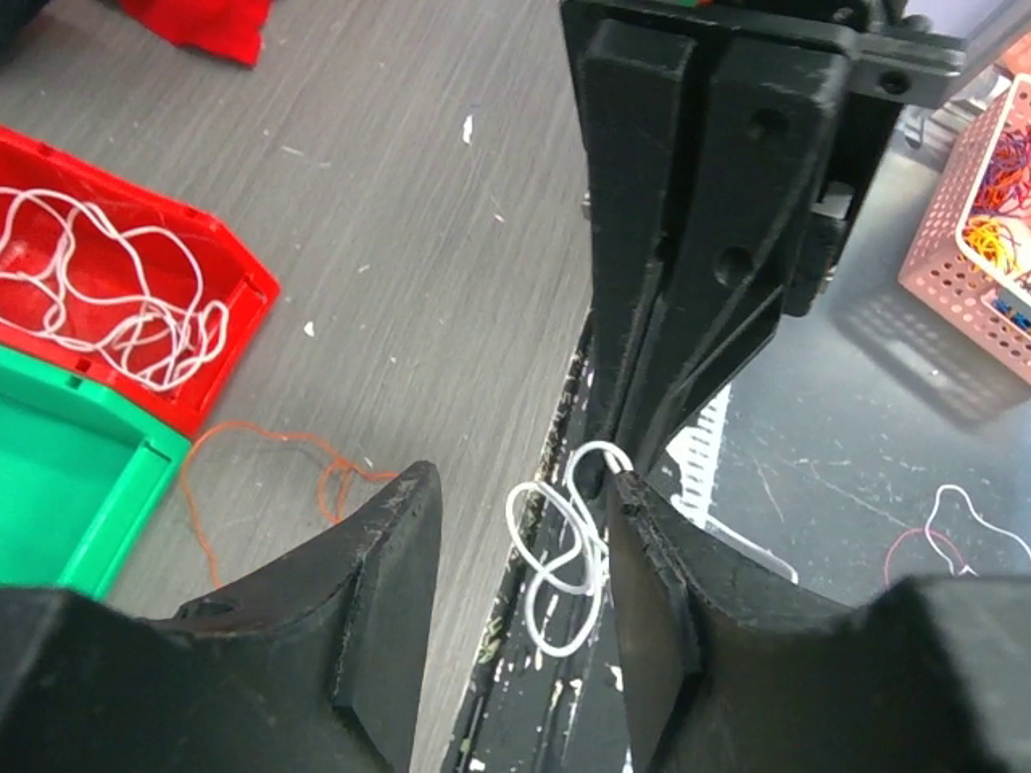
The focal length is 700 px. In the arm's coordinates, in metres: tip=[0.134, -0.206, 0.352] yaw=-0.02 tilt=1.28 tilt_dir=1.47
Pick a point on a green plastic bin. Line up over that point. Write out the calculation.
Green plastic bin: at (12, 466)
Where the gripper would land: (385, 613)
Offset right in the picture ≈ -0.229 m
Offset up in the picture ≈ 0.076 m
Picture right, in the arm's axes = (cos(yaw), sin(yaw)) = (cos(-0.02), sin(-0.02)) = (1.000, -0.020)
Picture up, in the arm's axes = (-sin(yaw), cos(yaw)) = (0.020, 1.000)
Move = offset right · picture right + offset up · picture up = -0.229 · (1.000, -0.020) + 0.076 · (0.020, 1.000) = (-0.227, 0.081) m
Goal = tip + move = (0.134, -0.206) + (-0.227, 0.081) = (-0.093, -0.125) m
Distance to move = √((-0.227)² + 0.081²) = 0.241 m
Already lined up (within 0.02 m)? 0.241 ≥ 0.02, so no
